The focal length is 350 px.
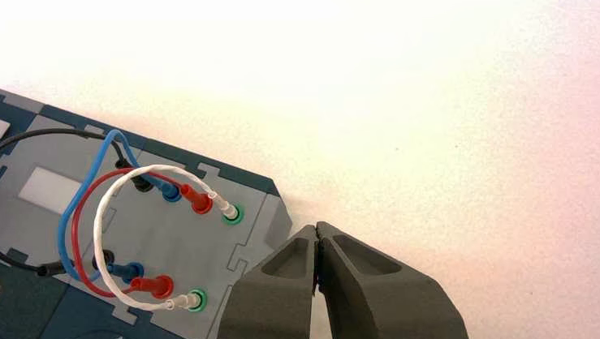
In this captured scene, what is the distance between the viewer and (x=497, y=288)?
27.2 cm

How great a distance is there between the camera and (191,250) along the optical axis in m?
0.214

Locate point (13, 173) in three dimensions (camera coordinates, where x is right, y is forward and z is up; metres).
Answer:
(-0.211, 0.248, -0.003)

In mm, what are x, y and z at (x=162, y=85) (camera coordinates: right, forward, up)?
(-149, 374, 91)

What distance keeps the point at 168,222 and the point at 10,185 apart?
129mm

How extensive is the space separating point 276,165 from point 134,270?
15.8cm

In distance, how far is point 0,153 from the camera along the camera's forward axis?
0.836ft

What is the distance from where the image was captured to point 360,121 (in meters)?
0.337

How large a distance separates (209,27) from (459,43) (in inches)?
10.74

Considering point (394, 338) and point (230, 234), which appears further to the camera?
point (230, 234)

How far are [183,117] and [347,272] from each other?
307mm

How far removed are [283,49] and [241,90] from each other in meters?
0.067

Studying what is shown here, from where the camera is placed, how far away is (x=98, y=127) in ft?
0.843

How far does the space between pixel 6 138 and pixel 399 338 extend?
31.7cm

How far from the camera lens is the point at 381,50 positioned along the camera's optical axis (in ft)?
1.199

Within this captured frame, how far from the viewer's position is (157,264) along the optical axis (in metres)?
0.213

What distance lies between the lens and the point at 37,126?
26.1 cm

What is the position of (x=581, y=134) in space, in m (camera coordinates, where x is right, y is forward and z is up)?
(0.253, 0.313, 0.032)

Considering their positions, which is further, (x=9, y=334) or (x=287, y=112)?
(x=287, y=112)

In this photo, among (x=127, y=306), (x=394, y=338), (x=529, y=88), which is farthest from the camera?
(x=529, y=88)

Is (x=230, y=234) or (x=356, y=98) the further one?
(x=356, y=98)

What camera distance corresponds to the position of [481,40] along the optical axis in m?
0.359

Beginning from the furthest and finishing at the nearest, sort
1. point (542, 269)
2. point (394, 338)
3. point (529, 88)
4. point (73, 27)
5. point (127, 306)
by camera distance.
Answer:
1. point (73, 27)
2. point (529, 88)
3. point (542, 269)
4. point (127, 306)
5. point (394, 338)
